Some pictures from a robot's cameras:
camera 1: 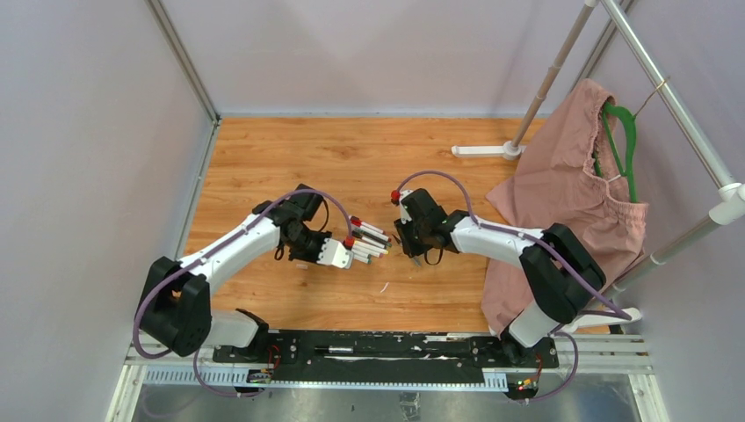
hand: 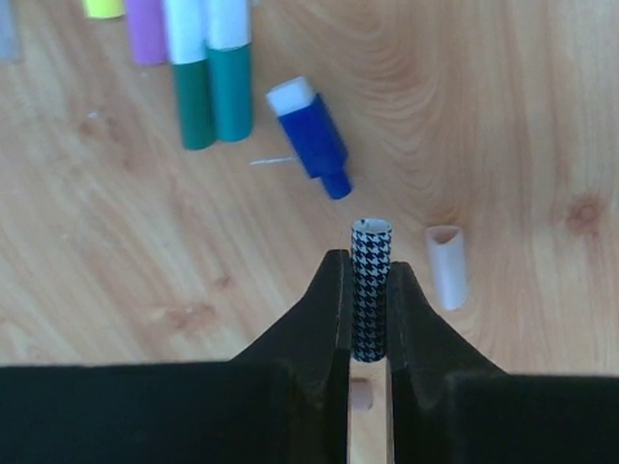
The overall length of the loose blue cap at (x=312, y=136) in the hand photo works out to 1.6 in.
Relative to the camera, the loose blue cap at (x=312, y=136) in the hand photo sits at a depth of 6.8 in.
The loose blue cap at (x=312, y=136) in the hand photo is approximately 0.6 in in width.
